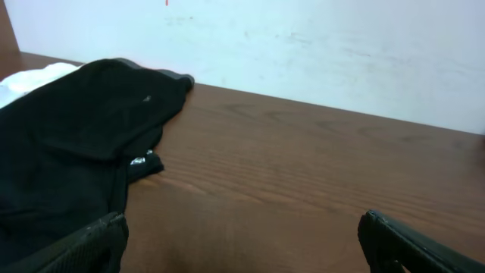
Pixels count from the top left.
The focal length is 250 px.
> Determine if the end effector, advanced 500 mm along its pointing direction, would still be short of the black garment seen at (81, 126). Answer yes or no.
No.
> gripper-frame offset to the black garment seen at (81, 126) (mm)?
Left: 228 mm, down: 64 mm, forward: 242 mm.
